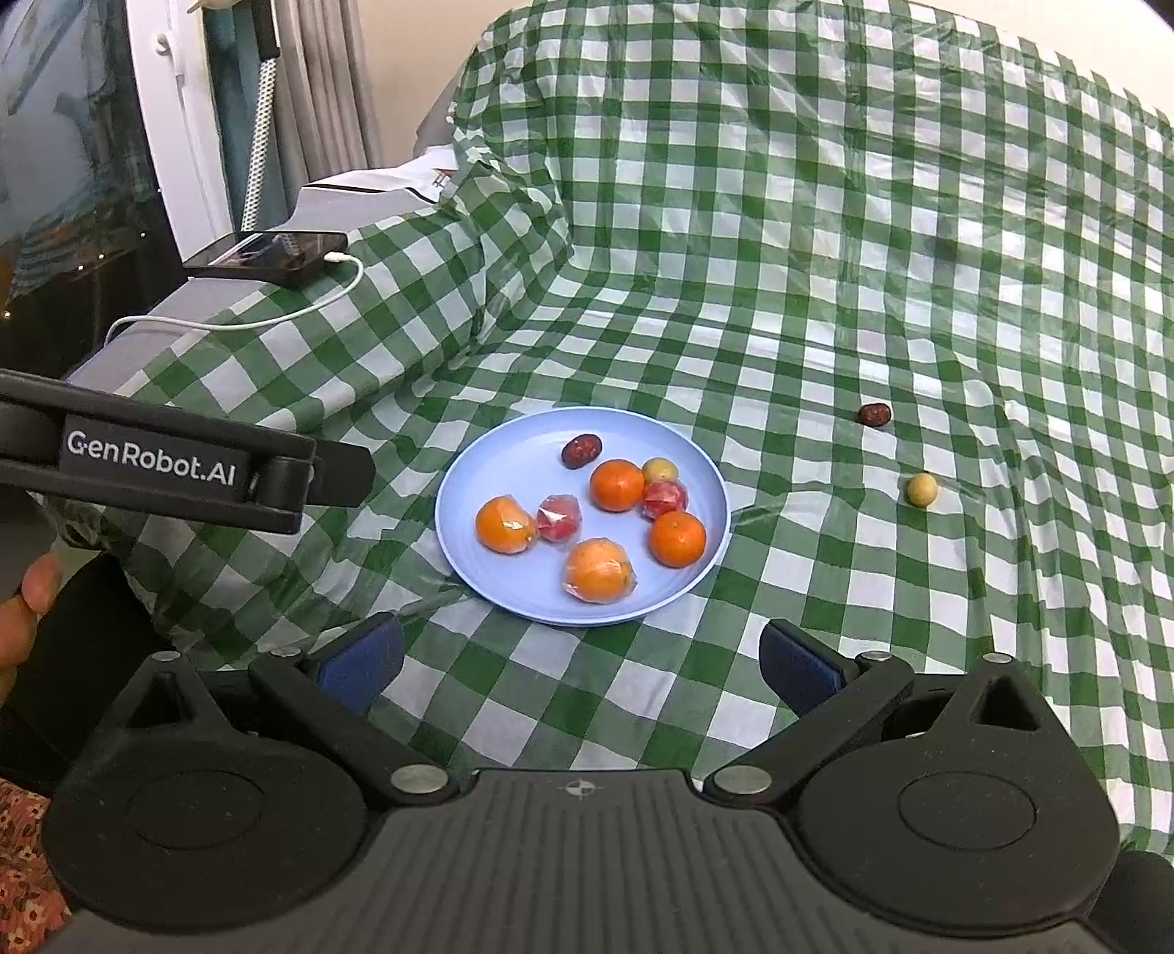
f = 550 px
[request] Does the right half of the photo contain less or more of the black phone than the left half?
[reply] Less.
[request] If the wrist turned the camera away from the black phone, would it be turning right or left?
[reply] Right.
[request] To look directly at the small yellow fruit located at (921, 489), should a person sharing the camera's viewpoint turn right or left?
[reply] Right.
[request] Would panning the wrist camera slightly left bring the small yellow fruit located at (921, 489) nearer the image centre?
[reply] No.
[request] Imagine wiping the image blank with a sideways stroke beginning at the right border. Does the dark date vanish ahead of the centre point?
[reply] Yes.
